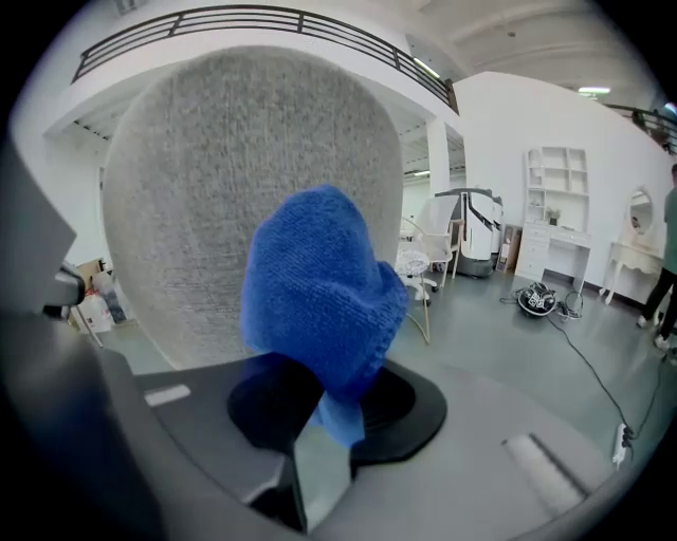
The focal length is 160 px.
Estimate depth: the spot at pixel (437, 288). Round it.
143 centimetres

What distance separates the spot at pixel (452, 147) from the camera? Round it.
299 centimetres

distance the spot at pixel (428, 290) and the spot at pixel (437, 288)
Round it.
8 centimetres

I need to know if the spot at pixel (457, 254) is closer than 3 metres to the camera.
yes

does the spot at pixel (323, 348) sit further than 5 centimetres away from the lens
yes

